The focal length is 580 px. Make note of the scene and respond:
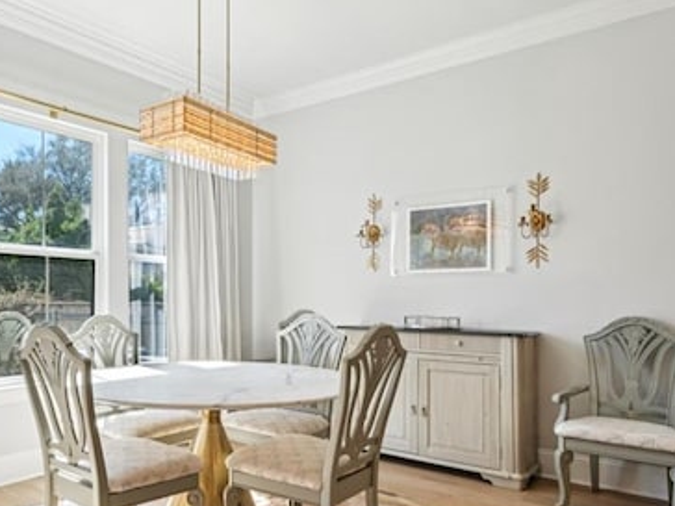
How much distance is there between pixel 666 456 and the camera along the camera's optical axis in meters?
3.08

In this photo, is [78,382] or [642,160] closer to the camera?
[78,382]

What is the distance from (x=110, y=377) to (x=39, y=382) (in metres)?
0.54

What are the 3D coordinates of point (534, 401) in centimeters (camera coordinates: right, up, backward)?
(124, -97, -392)

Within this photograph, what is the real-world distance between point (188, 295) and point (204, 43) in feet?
6.05

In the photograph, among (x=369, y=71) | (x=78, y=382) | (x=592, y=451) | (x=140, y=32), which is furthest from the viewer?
(x=369, y=71)

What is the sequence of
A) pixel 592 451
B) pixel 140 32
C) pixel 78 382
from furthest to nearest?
pixel 140 32 → pixel 592 451 → pixel 78 382

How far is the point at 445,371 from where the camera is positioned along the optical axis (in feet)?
12.7

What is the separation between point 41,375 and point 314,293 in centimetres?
301

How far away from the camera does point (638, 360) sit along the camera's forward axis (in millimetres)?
3622

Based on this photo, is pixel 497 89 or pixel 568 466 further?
pixel 497 89

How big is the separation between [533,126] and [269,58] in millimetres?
1904

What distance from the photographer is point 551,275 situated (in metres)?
4.01

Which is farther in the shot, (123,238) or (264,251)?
(264,251)

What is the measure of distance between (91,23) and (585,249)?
3451 millimetres

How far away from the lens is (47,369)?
2.06 m

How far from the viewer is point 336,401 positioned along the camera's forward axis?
7.24 ft

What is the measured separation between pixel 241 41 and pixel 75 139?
135 cm

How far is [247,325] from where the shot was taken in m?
5.18

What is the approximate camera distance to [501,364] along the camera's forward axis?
3.69 m

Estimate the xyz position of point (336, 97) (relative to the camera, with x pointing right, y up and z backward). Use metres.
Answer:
(-0.04, 1.27, -4.94)

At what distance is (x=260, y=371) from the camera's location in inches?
117

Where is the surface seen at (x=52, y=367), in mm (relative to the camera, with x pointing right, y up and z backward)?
(-1087, -438, -2032)
